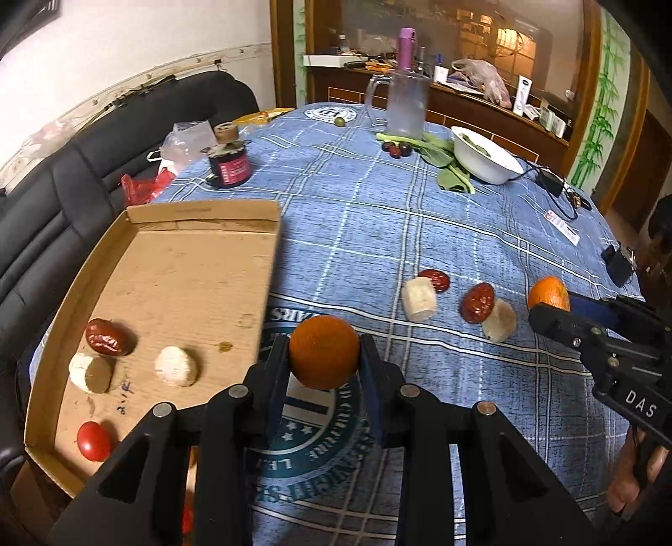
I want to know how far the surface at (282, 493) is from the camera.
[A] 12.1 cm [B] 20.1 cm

A

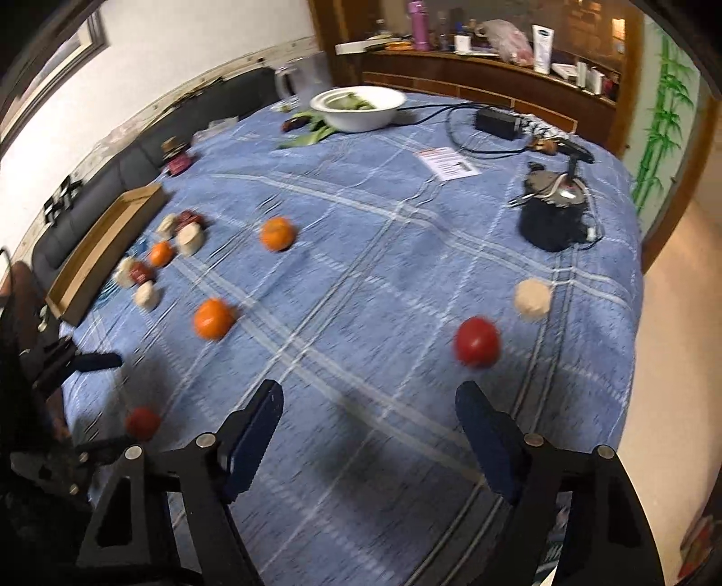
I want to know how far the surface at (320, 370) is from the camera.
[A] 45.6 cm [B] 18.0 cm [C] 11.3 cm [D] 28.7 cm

B

